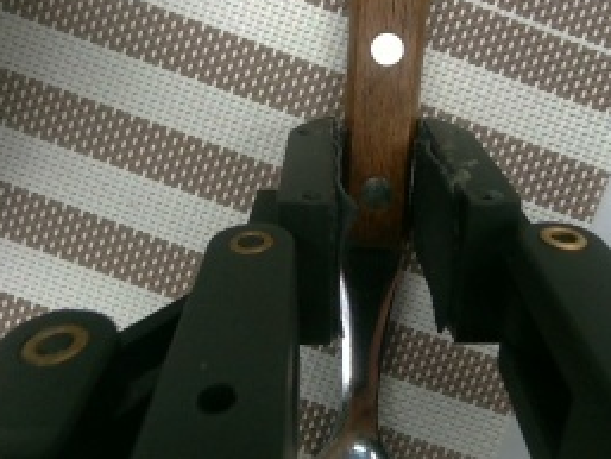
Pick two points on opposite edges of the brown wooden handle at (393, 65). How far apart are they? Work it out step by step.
Real span ≈ 1.2 cm
Opposite edges: (351, 62), (420, 68)
Span in pixels = sqrt((420 - 351)^2 + (68 - 62)^2) = 69 px
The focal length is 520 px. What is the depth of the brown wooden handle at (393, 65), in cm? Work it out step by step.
Depth = focal length * real span / span in pixels = 520 * 1.2 / 69 = 9.0 cm
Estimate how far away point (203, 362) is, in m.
0.050
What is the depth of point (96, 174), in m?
0.110
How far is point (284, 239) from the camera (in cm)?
7.0
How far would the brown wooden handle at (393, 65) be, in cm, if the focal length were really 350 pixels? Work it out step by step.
Depth = focal length * real span / span in pixels = 350 * 1.2 / 69 = 6.1 cm
